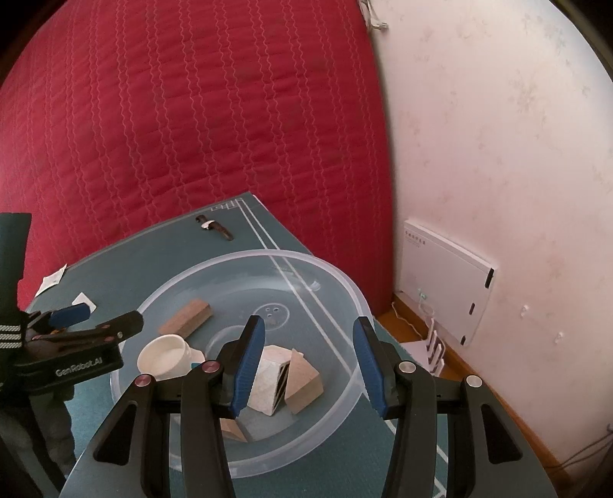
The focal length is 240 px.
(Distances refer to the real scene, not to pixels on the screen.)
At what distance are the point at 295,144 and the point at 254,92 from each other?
0.192 m

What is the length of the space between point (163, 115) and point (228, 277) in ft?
1.673

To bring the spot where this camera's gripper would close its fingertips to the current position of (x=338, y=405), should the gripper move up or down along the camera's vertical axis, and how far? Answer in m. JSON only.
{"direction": "down", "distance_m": 0.039}

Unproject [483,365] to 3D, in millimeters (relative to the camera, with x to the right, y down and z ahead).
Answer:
(597, 358, 582)

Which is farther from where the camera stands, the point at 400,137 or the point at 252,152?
the point at 400,137

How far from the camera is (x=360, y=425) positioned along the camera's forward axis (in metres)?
0.121

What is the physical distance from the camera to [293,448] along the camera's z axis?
8.8cm

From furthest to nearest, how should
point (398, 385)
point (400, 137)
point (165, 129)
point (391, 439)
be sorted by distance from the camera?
point (400, 137) → point (165, 129) → point (391, 439) → point (398, 385)

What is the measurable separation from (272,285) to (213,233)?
221mm

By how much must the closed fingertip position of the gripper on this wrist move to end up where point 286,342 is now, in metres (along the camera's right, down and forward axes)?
(-0.019, 0.032, 0.059)

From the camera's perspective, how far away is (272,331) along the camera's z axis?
200 mm

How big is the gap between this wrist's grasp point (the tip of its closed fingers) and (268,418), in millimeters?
75

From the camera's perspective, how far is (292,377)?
12.9 centimetres

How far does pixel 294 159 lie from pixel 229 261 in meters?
0.466

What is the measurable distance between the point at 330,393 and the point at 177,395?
0.109m

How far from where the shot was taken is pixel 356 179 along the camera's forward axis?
2.359 feet

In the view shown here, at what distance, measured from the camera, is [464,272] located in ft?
1.958

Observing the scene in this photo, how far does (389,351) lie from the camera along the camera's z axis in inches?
3.41

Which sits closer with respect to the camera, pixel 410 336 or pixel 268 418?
pixel 268 418

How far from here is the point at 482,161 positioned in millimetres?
433

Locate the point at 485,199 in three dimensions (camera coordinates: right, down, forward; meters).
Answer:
(0.456, -0.156, 0.466)

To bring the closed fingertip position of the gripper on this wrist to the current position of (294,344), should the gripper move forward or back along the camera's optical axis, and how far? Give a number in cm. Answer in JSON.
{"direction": "forward", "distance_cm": 5.6}

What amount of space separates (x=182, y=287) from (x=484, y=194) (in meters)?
0.663

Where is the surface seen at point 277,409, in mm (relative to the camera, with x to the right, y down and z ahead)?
(-20, 102, 138)

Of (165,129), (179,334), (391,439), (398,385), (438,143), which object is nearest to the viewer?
(398,385)

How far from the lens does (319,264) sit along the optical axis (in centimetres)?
22.3
